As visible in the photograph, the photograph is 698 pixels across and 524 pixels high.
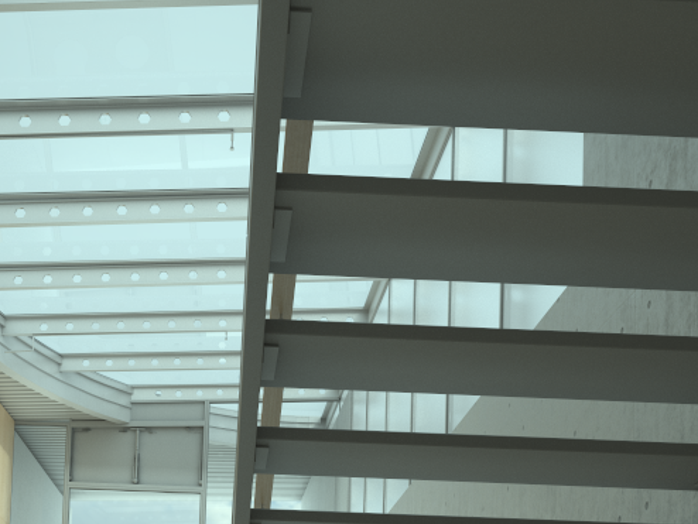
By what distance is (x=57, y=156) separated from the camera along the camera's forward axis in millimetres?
10490

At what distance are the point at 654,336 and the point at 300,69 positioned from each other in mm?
1231

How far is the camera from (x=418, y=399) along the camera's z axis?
1055cm

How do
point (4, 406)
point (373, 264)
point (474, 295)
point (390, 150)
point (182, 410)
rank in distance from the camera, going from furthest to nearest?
point (182, 410) > point (4, 406) > point (390, 150) > point (474, 295) > point (373, 264)

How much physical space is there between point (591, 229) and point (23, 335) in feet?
40.0

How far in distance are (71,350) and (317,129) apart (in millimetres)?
7093

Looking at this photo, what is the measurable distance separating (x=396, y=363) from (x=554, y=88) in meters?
0.94

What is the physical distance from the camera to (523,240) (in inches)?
120

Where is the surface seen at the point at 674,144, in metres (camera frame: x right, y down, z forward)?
(1.18, -0.39, 4.86)

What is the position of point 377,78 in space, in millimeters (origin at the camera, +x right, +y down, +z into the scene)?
(53, -353, 2693)

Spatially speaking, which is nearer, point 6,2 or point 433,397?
point 6,2

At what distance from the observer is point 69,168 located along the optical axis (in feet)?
35.2

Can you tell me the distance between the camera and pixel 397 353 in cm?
332

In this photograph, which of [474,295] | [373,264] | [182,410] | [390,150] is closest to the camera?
[373,264]

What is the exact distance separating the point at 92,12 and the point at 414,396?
13.7ft

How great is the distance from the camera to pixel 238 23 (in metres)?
8.87

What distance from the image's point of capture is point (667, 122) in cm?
286

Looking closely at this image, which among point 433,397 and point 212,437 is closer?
point 433,397

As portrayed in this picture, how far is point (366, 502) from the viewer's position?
13.8m

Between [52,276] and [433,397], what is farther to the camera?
[52,276]

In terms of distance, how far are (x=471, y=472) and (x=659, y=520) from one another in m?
0.94

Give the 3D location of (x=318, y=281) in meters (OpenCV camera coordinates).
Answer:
(-0.32, 0.21, 13.12)

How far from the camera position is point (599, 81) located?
2709 millimetres
